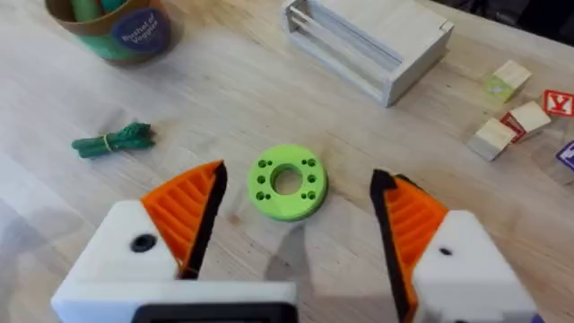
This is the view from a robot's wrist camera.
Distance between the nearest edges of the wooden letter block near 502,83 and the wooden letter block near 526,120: 20mm
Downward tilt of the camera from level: 66 degrees
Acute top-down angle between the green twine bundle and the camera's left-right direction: 10 degrees
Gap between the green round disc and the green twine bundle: 141mm
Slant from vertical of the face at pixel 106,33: 5 degrees
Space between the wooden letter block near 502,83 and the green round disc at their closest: 219mm
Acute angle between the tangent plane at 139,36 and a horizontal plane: 83 degrees
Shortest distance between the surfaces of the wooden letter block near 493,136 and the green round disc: 161mm
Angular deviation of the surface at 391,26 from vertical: 89 degrees
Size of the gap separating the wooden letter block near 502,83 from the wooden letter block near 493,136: 46mm
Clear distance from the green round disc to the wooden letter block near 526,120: 204mm
